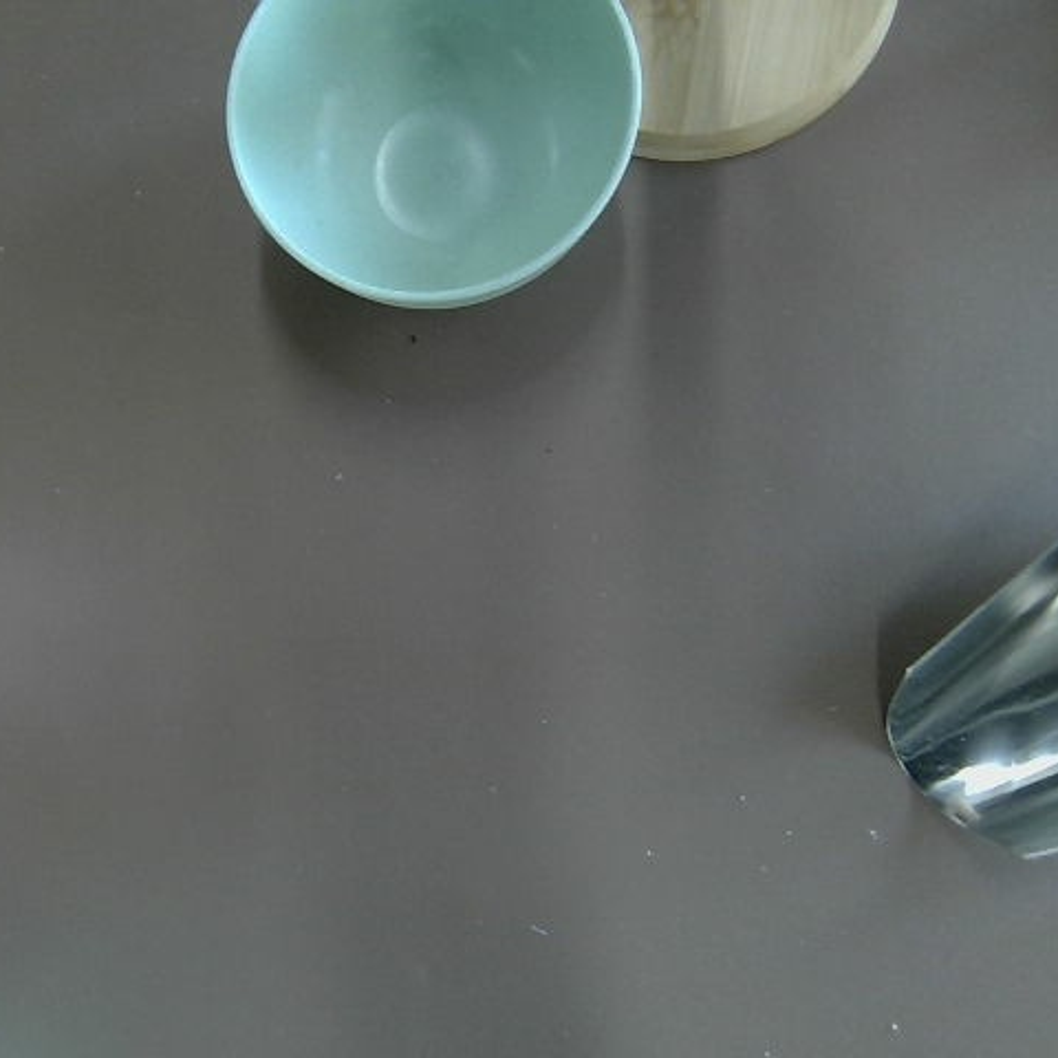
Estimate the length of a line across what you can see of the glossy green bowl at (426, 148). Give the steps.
Real size ~ 12.8 cm
Edges: (232, 154), (629, 154)
Size in pixels = 629 - 232 = 397 px
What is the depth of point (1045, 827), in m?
0.319
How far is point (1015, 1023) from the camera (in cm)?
33.0
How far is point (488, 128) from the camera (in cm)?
37.5
